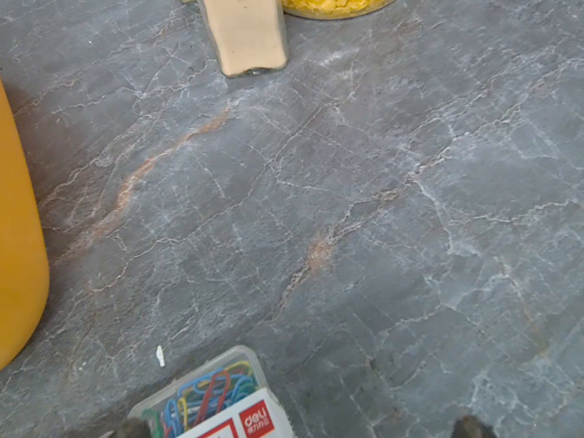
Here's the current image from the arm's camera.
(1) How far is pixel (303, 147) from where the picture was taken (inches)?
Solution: 8.7 inches
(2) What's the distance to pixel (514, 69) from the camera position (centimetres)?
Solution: 22.4 centimetres
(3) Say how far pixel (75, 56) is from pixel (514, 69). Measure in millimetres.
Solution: 280 millimetres
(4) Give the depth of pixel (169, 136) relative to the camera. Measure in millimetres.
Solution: 234 millimetres
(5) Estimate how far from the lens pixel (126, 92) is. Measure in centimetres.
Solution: 25.3 centimetres
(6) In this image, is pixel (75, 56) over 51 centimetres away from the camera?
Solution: No
